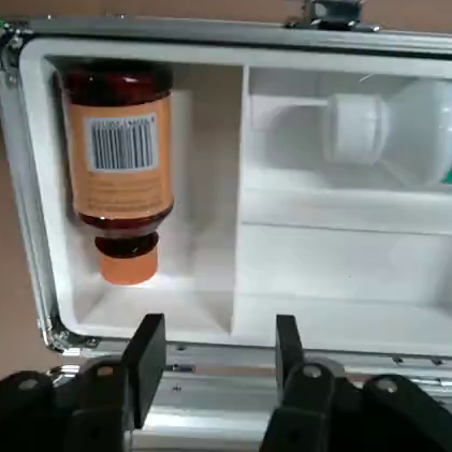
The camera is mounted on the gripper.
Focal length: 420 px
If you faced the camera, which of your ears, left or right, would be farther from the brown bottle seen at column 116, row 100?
Left.
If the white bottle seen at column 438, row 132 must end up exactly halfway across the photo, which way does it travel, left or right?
Left.
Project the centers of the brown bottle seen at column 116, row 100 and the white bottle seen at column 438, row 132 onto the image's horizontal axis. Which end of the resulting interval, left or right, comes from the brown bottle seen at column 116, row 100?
Left.
